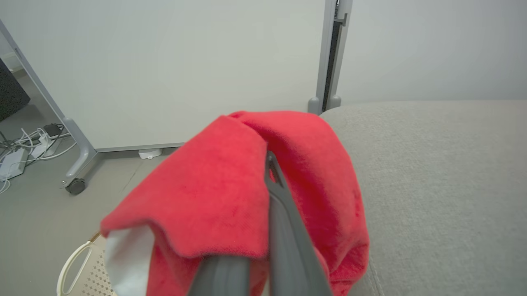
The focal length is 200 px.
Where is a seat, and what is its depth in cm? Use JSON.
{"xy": [432, 165], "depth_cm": 27.8}
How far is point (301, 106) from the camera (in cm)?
75.0
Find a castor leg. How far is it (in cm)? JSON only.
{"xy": [76, 184], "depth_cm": 75.1}
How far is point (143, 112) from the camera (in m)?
0.748
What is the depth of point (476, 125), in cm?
33.6
